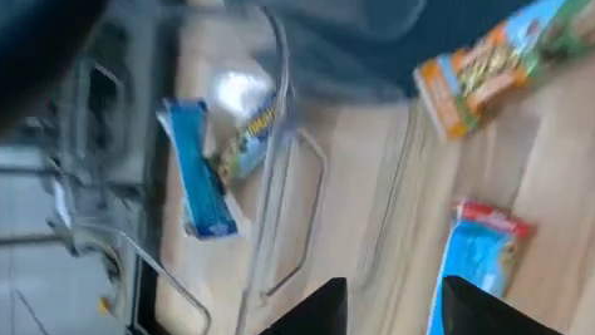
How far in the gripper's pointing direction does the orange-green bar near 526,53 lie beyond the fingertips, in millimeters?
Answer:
Still 99 mm.
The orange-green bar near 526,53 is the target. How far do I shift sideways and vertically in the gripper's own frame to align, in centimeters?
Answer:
It's 6.4 cm right and 6.6 cm up in the gripper's frame.
